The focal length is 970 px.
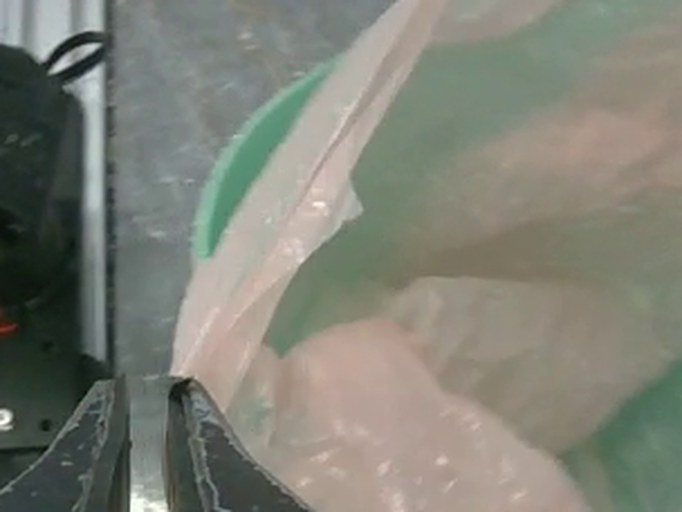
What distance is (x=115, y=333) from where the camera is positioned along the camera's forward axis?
47.1cm

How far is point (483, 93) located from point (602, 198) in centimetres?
4.7

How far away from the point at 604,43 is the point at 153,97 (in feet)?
1.127

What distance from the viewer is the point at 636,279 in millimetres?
269

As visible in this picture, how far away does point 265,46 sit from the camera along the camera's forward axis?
545 mm

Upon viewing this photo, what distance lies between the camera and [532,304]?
0.850ft

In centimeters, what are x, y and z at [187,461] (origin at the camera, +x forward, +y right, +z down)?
(10.3, -1.7, 2.2)

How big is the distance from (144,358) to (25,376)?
0.192ft

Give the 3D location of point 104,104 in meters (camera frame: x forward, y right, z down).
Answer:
(0.527, -0.132, -0.084)

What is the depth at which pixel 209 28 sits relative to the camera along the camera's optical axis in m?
0.550

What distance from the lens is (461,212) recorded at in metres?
0.240

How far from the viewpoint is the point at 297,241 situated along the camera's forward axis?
0.173 metres

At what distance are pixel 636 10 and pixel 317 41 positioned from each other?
33.5cm

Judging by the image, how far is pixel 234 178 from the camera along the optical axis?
8.44 inches

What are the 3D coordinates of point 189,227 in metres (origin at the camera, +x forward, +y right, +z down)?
(0.496, -0.079, -0.014)

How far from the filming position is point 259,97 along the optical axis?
53.1cm
